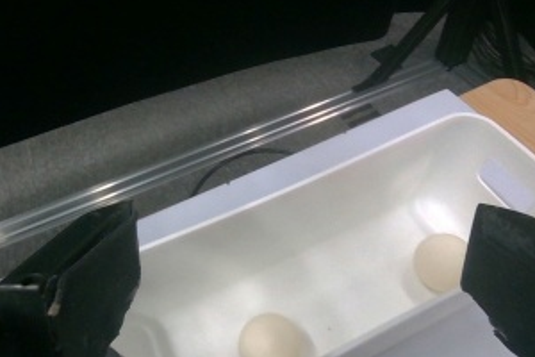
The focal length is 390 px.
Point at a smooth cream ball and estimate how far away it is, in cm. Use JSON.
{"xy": [441, 250], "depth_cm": 26.7}
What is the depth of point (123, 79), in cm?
111.9
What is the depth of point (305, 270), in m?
0.300
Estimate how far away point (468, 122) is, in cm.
25.2
